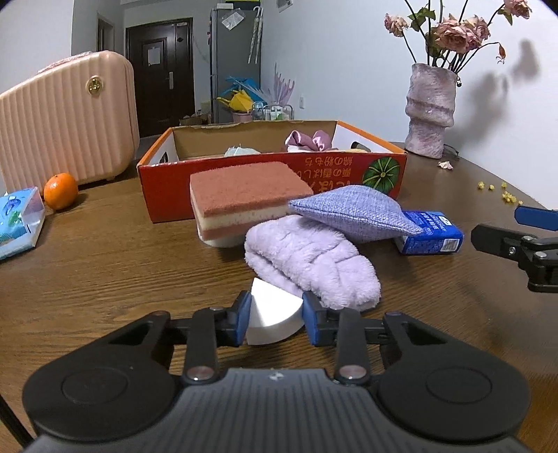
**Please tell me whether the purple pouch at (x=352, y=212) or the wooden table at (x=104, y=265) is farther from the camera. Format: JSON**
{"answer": "wooden table"}

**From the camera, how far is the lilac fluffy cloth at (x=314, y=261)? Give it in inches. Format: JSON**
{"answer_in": 6.6}

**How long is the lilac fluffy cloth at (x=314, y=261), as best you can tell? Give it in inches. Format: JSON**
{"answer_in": 4.1}

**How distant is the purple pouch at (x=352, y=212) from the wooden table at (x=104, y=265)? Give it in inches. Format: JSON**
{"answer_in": 8.9}

